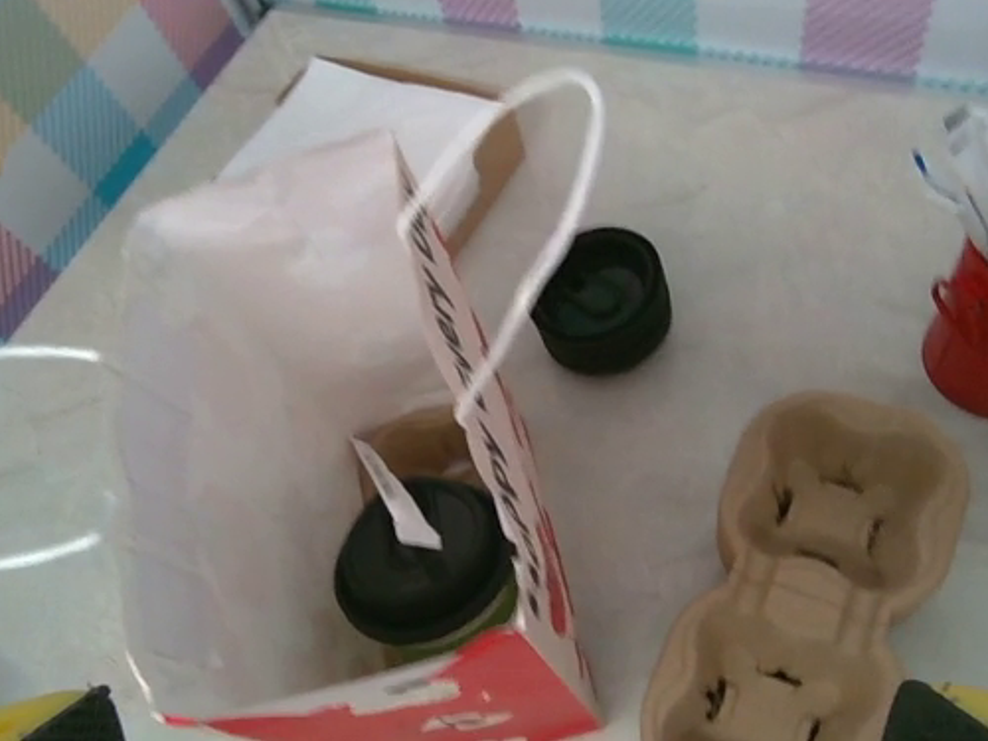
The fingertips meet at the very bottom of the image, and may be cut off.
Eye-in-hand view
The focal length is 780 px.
The moulded cardboard cup holder at (815,611) vs the takeout coffee at (425,562), closer to tool tip? Answer: The takeout coffee.
Hey, is the red-and-white paper bag at (261,354) within 10 cm of your fingertips right now? Answer yes or no. Answer: No.
Looking down the gripper's axis, how far ahead of the tips is the white paper strip at (396,494)? Answer: About 22.8 cm.
How far laterally do the gripper fingers have to travel to be aligned with the white paper strip at (396,494)? Answer: Left by 4.3 cm.
